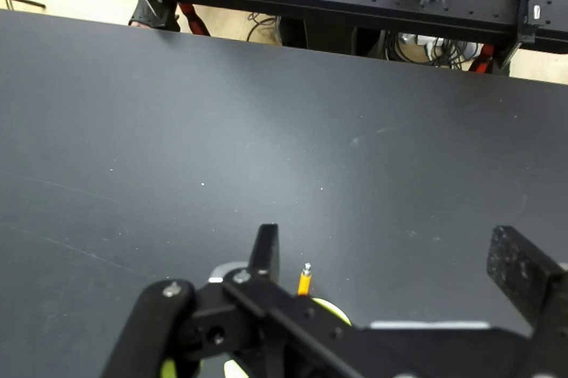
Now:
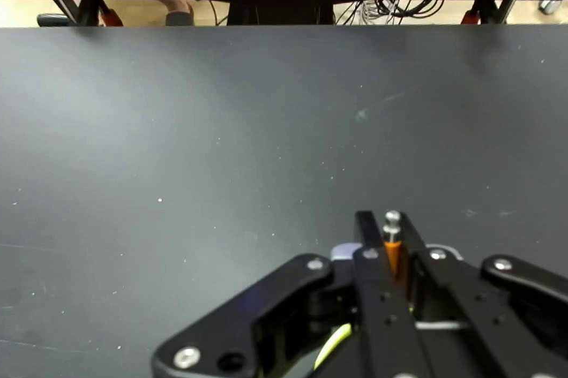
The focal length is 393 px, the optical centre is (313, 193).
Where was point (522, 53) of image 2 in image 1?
[503, 106]
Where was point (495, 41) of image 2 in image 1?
[483, 91]
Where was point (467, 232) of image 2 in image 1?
[406, 247]
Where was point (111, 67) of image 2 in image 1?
[181, 71]
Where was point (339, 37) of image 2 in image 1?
[358, 70]
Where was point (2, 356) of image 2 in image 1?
[101, 268]
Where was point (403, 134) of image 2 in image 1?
[383, 163]
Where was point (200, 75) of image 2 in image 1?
[244, 87]
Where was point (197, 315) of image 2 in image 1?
[216, 267]
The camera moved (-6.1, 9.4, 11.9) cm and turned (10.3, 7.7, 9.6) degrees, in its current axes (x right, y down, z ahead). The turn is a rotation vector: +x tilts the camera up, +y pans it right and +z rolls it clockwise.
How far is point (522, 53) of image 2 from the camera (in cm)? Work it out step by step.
Match in image 1: (503, 106)
Lens distortion: small
With the camera's turn undone = (503, 106) rotated by (-10.3, -7.7, -9.6) degrees = (427, 157)
Disparity in y = 157 - 53 = 104 px
Pixels from centre = 157 - 193 = -36 px
Depth = (focal length * move down - pixels from centre * move ahead) / disparity = (393 * 9.4 - (-36) * 11.9) / 104 = (3694.2 - (-428.4)) / 104 = 4122.6 / 104 = 39.6 cm
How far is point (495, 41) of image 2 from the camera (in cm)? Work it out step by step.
Match in image 1: (483, 91)
Lens distortion: small
With the camera's turn undone = (483, 91) rotated by (-10.3, -7.7, -9.6) degrees = (407, 146)
Disparity in y = 146 - 41 = 105 px
Pixels from centre = 146 - 193 = -47 px
Depth = (focal length * move down - pixels from centre * move ahead) / disparity = (393 * 9.4 - (-47) * 11.9) / 105 = (3694.2 - (-559.3)) / 105 = 4253.5 / 105 = 40.5 cm
